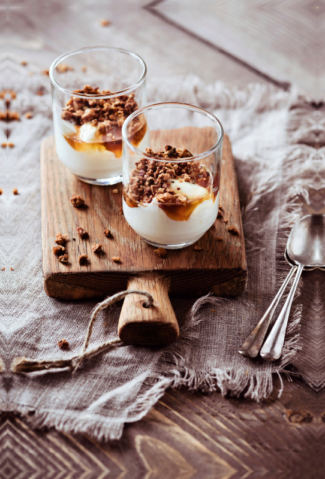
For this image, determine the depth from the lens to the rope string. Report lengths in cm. 52.1 cm.
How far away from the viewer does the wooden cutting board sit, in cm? The depth is 57.0 cm.
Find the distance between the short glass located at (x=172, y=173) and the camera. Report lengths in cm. Its depth is about 54.6 cm.
